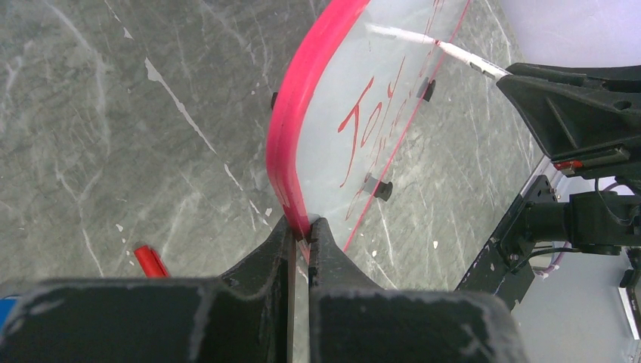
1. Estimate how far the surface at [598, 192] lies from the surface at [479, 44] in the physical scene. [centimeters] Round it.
Roughly 29 cm.
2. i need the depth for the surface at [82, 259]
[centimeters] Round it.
Somewhere near 25 cm.
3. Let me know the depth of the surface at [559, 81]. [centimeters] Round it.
Looks like 25 cm.
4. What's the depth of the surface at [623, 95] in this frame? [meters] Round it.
About 0.22 m from the camera.
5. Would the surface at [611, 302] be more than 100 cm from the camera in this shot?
Nope
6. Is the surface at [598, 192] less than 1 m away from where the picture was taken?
Yep
